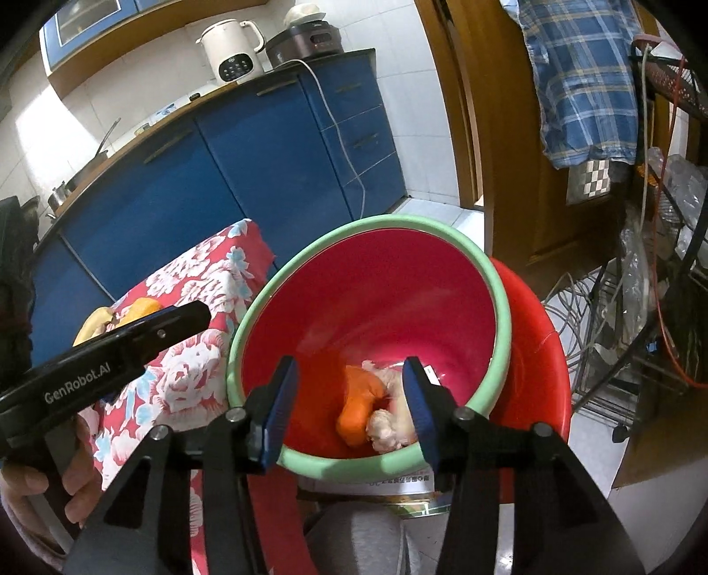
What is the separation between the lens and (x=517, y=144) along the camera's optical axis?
0.348 m

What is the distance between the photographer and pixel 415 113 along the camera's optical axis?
924 millimetres

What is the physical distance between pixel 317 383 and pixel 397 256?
0.189m

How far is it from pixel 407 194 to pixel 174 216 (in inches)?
42.24

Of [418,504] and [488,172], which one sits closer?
[418,504]

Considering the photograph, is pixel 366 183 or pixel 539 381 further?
pixel 366 183

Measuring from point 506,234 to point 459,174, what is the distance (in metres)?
0.662

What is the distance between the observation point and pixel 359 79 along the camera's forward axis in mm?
831

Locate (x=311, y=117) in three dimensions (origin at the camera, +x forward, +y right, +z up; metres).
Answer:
(0.769, -0.136, 0.589)

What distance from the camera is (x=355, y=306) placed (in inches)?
13.93

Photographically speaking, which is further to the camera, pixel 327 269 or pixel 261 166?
pixel 261 166

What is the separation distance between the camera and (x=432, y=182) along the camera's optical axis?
3.776 feet

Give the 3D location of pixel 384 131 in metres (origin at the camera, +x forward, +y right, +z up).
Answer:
(1.030, 0.144, 0.706)

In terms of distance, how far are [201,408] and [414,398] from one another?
0.166 metres

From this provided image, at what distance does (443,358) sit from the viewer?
37.5cm

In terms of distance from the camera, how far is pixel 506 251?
0.523 m

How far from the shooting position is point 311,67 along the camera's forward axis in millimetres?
672
